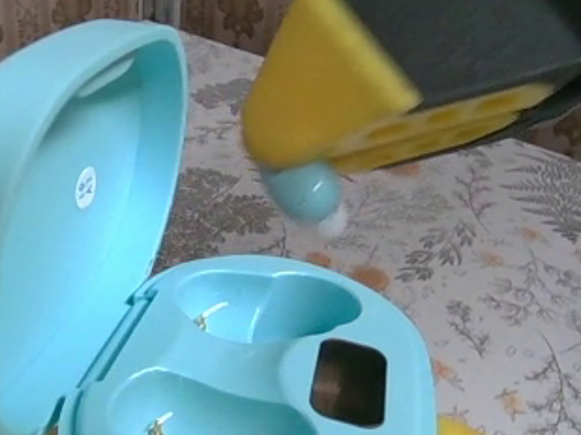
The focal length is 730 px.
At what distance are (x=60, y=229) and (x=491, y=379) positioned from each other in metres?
0.418

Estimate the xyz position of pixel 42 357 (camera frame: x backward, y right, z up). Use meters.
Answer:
(-0.083, -0.029, -0.016)

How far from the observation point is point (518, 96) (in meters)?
0.151

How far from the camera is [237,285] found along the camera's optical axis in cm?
10.5

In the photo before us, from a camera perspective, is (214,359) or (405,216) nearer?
(214,359)

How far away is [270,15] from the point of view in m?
0.901

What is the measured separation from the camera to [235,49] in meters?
0.861

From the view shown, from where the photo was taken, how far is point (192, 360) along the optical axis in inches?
3.37

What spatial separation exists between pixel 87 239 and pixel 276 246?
17.78 inches

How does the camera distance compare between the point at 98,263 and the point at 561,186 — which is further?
the point at 561,186

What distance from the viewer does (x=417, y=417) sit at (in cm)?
8.1

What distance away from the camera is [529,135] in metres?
0.812

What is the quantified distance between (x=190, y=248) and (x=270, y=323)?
0.428 metres

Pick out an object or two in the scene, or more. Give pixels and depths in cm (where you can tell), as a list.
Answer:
- dark rectangular window [351, 381]
- small rounded teal earbud [308, 195]: 16.3 cm

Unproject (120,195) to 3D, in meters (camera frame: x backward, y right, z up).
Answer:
(-0.104, -0.025, 0.003)

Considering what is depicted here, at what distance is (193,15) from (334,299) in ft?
2.975

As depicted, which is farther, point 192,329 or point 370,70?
point 370,70

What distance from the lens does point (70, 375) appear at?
8.2 cm
